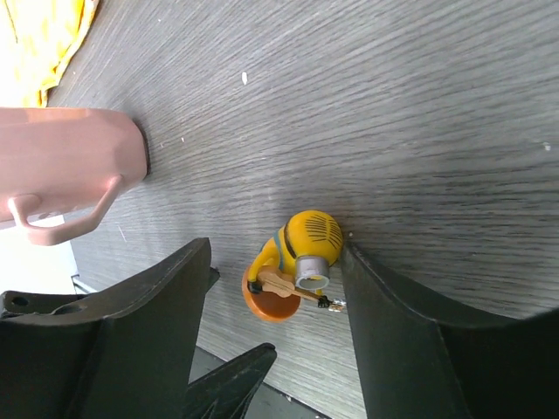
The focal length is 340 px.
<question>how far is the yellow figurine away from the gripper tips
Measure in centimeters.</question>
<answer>2.3</answer>
